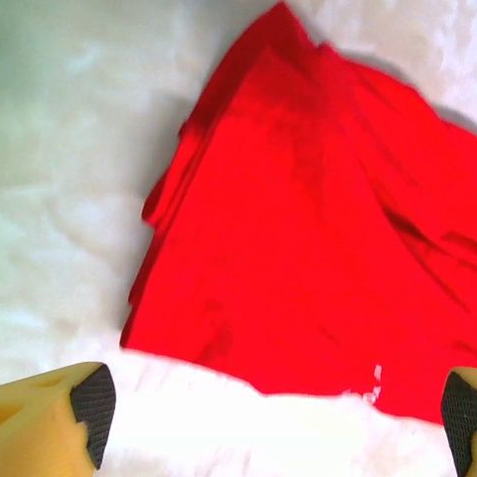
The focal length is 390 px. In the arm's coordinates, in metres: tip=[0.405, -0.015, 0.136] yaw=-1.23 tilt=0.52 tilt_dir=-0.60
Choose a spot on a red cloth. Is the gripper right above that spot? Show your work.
Red cloth: at (344, 234)
Spot straight below the gripper: (180, 275)
Error right in the image ≈ 0.090 m
Error up in the image ≈ 0.018 m
Image right, in the arm's axes = (cos(yaw), sin(yaw)) = (cos(-1.23), sin(-1.23)) = (0.334, -0.942)
Image up, in the arm's axes = (-sin(yaw), cos(yaw)) = (0.942, 0.334)
Move = error right × image right + error up × image up = 0.090 × (0.334, -0.942) + 0.018 × (0.942, 0.334) = (0.047, -0.079) m
Goal = tip + move = (0.405, -0.015) + (0.047, -0.079) = (0.452, -0.094) m
Distance to move = √(0.047² + (-0.079)²) = 0.092 m
Lined up (within 0.02 m)? 0.092 ≥ 0.02, so no
